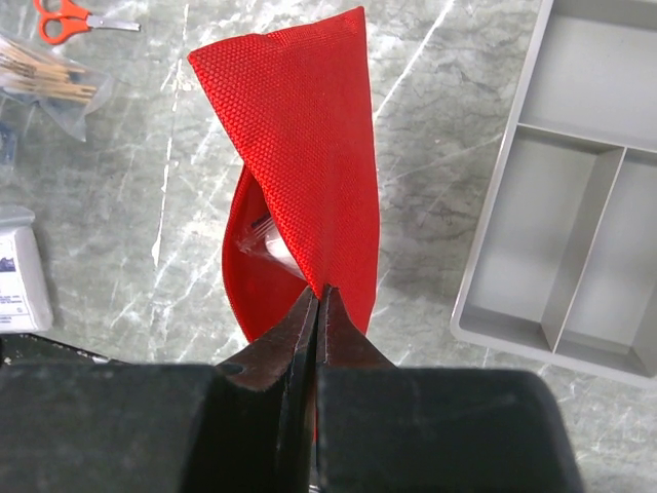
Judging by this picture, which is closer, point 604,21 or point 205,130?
point 604,21

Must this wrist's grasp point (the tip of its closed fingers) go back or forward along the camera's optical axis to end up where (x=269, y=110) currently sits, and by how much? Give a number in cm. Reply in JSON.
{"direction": "back", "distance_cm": 3.8}

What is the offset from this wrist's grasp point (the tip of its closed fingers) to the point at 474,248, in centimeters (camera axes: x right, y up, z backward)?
(9.8, 1.6, -12.2)

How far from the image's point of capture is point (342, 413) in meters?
0.03

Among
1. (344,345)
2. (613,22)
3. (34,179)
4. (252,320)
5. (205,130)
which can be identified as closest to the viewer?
(344,345)

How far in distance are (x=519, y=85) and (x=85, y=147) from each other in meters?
0.35

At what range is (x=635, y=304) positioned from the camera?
0.29 metres

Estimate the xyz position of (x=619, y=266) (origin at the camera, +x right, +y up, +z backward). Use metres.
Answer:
(0.203, -0.016, -0.286)

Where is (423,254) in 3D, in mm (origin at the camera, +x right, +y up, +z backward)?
(67, -7, -310)

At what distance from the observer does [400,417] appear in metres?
0.03

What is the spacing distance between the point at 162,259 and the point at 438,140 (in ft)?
0.82

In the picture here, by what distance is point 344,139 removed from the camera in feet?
0.49

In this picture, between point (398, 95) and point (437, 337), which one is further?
point (437, 337)

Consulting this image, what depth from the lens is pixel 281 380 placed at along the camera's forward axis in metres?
0.07

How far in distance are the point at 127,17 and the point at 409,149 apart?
0.816 ft

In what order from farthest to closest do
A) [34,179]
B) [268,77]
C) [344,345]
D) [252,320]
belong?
[34,179] > [252,320] > [268,77] > [344,345]

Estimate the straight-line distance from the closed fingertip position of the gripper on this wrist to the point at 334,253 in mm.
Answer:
16

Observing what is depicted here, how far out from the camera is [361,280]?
181 millimetres

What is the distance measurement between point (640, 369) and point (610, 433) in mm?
70

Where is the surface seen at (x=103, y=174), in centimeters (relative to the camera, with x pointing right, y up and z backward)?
(-20.2, 6.1, -34.8)

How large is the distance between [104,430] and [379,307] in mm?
299

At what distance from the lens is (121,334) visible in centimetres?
37.3

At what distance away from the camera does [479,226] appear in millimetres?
267

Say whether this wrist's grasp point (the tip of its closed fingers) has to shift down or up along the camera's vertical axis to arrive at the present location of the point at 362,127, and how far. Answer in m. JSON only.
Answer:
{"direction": "up", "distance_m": 0.068}

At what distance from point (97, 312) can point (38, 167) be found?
14.0 centimetres

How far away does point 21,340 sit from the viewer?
392 millimetres

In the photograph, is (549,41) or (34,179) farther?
(34,179)
